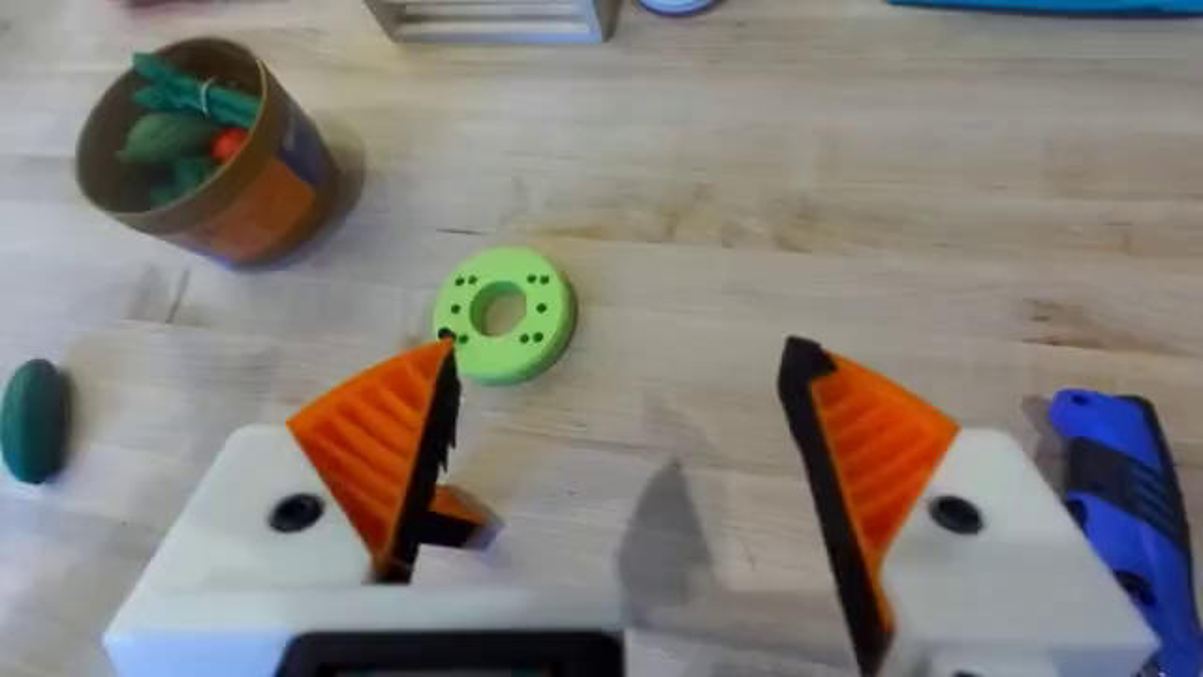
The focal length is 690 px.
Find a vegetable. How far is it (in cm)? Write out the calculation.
Pixel: (31, 418)
Opposite edges: (36, 360), (36, 484)
Size in pixels = 484 − 360 = 124 px
Actual size ≈ 8.8 cm
Distance = focal length × actual size ÷ size in pixels = 690 × 8.8 ÷ 124 = 49.0 cm
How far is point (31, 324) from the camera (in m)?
0.532
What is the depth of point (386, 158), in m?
0.515
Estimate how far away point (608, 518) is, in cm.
38.6
